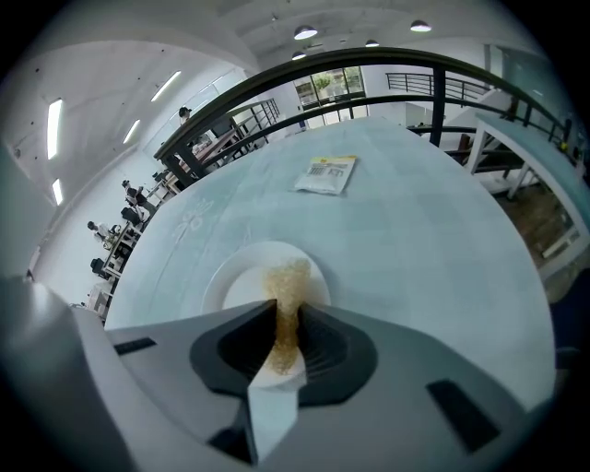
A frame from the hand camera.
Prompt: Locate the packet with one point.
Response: (324,172)

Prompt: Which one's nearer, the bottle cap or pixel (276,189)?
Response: can't see any bottle cap

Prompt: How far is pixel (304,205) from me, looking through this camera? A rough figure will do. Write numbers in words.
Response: two hundred eight millimetres

